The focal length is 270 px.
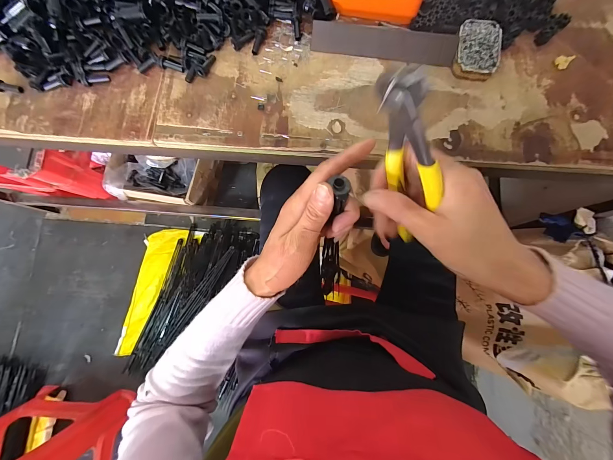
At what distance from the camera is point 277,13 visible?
1.405ft

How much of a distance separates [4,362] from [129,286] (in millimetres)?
482

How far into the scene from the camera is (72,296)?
1068 millimetres

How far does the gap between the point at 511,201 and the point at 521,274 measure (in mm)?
863

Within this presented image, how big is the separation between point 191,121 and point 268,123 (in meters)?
0.12

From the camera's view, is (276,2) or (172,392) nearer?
(172,392)

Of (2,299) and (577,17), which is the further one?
(2,299)

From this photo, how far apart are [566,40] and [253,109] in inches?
19.36

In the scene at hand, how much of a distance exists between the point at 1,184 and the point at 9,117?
0.65 m

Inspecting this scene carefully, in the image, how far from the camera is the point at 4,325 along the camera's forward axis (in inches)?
40.83

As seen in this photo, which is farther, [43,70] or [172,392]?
[43,70]

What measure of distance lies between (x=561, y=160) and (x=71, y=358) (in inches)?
60.95

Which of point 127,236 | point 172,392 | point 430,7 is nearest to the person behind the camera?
point 172,392

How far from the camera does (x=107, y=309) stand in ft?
3.52

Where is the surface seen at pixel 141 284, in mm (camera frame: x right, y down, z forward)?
(-661, 220, 1077)

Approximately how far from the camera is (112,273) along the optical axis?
1.09 meters

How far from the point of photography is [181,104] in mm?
415

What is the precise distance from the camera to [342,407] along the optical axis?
9.58 inches

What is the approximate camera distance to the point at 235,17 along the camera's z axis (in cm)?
41.2

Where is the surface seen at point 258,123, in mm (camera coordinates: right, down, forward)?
(-73, -163, 410)

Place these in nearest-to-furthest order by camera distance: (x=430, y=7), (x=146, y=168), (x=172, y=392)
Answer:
(x=172, y=392) → (x=430, y=7) → (x=146, y=168)

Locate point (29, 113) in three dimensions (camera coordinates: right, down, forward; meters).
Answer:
(-0.426, -0.179, 0.413)

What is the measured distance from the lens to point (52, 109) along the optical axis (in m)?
0.41
